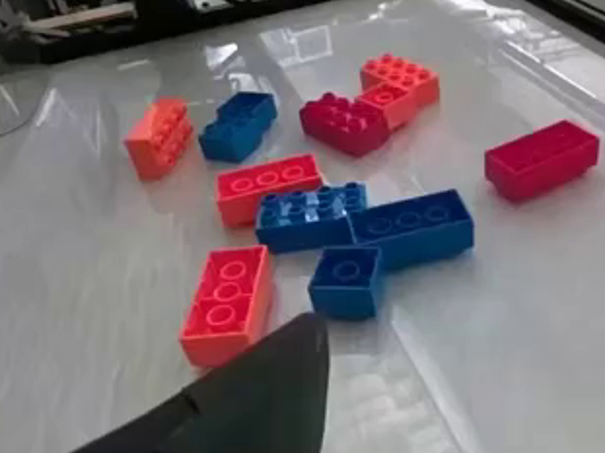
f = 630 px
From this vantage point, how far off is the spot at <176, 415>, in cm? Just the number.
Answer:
7.3
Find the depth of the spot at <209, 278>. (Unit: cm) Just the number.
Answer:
33.7
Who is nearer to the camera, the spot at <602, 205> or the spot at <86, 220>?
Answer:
spot at <602, 205>
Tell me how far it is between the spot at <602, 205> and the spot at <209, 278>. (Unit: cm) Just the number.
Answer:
22.5
